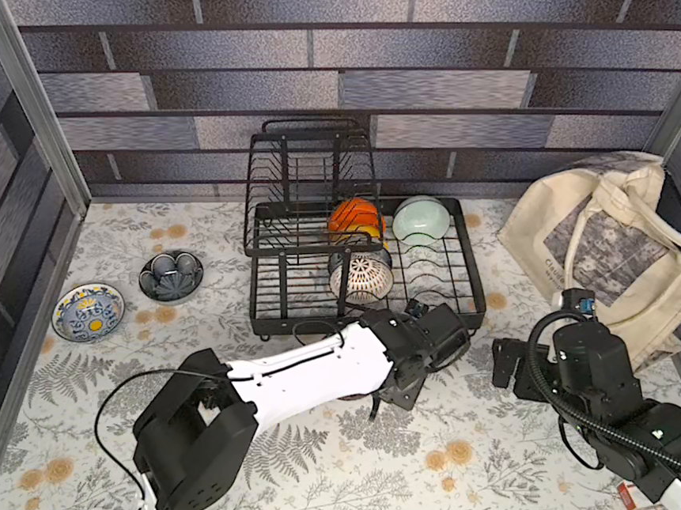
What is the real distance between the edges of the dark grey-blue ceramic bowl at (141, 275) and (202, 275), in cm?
11.4
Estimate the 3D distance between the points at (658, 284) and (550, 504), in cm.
42.0
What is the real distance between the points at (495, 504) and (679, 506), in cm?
36.5
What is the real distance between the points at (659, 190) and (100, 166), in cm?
109.2
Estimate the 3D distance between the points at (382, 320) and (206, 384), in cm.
20.9
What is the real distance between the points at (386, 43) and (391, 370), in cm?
63.6
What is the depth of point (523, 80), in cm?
106.3
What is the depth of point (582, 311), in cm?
67.7
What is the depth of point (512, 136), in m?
1.163
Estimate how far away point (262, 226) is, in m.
1.172
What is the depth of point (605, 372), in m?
0.565
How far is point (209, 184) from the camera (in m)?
1.251
